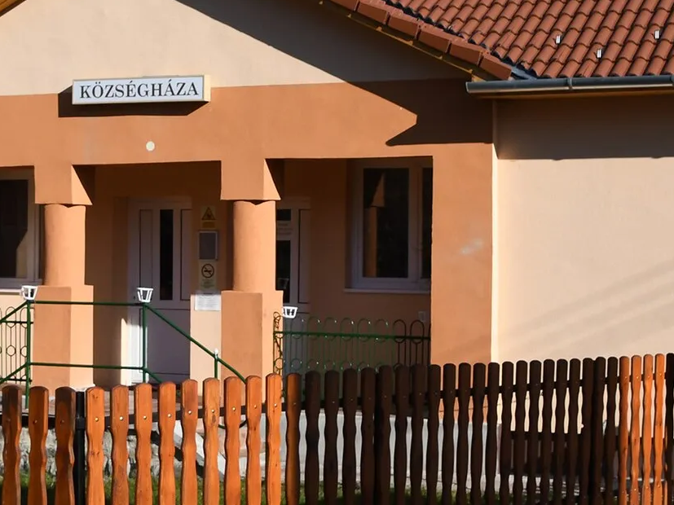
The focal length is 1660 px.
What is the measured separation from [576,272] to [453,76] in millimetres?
2125

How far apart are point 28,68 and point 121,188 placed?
230cm

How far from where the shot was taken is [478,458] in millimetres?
8911

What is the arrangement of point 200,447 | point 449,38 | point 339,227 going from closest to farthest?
point 200,447, point 449,38, point 339,227

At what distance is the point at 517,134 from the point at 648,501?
5.75m

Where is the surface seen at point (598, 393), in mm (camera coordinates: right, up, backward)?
(1525, -818, -9783)

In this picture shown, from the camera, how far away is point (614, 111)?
15107 millimetres

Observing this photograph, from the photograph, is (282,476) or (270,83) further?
(270,83)

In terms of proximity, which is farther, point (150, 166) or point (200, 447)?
point (150, 166)

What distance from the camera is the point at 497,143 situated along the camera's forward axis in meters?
15.5

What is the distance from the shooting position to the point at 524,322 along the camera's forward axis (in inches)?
613

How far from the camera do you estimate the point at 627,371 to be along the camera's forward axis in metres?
10.1

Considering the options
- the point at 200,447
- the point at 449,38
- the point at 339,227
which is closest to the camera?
the point at 200,447

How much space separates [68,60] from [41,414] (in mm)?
10651

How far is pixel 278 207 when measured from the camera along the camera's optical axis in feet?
60.5

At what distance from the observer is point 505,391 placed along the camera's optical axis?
29.8 feet

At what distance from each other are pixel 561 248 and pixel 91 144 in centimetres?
498

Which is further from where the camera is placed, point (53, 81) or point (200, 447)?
point (53, 81)

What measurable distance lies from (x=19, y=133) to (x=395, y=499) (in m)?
9.99

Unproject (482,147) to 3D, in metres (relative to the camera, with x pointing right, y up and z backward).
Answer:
(1.34, 0.97, -15.30)

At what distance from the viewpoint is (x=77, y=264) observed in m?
17.3

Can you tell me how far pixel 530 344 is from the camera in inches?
613

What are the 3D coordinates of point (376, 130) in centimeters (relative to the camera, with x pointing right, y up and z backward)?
(37, 116, -1578)
